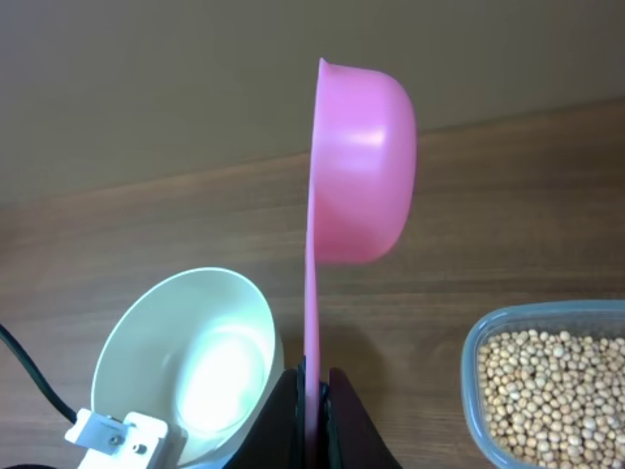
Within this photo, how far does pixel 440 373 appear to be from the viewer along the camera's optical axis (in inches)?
14.58

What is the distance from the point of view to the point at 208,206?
0.603m

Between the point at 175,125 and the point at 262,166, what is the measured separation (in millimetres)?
133

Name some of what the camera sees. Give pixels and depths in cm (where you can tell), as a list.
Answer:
- clear tub (470, 371)
- pink scoop (361, 155): 10.9 cm

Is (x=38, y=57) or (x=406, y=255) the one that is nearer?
(x=406, y=255)

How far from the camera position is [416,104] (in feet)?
1.704

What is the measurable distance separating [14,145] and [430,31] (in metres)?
0.632

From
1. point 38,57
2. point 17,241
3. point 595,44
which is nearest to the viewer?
point 595,44

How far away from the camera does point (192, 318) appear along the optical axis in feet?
1.382

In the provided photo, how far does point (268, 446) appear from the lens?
0.061 metres

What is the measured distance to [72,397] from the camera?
48.3cm

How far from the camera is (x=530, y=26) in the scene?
1.403 ft

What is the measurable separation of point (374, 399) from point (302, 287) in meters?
0.146

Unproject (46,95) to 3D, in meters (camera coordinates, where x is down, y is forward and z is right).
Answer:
(-0.187, 0.567, -0.360)

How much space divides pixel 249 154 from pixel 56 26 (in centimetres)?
27.3

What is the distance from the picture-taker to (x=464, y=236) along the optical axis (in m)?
0.443

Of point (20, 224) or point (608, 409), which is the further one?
point (20, 224)

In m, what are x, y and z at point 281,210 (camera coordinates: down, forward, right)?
(-0.031, 0.552, -0.040)
